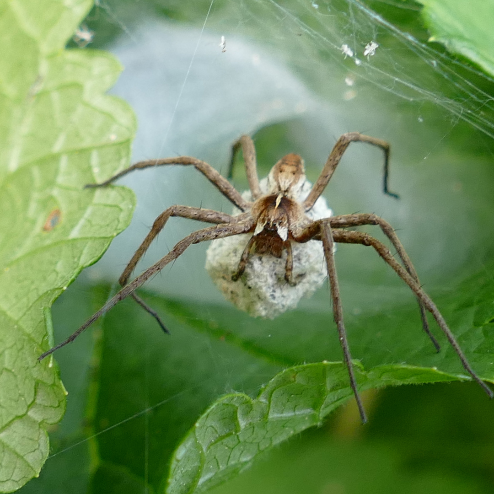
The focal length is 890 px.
camera-to-spider at (280, 235) distance: 7 centimeters
estimated depth of the surface at (88, 383): 7 centimeters
the surface at (345, 264) distance from viewpoint: 7 centimeters
the surface at (301, 124) camera depth: 8 centimeters
lens-to-surface at (18, 107) distance: 6 centimeters
estimated 3D distance, the surface at (18, 107) to the spider at (280, 235): 2 centimeters
d(the surface at (301, 124), the surface at (88, 383)): 3 centimeters
